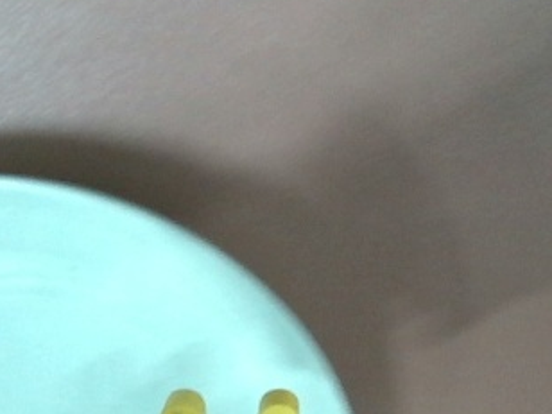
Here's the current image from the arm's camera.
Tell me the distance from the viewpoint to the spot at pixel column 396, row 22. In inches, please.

Approximately 7.0 inches.

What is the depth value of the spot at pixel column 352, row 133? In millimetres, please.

Approximately 188 millimetres.

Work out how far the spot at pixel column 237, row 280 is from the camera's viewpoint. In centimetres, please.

Approximately 17.7 centimetres.

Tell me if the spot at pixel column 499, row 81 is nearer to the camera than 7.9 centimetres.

No.

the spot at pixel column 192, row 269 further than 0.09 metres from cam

Yes.

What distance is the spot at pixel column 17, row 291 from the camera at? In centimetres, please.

Approximately 20.0 centimetres.

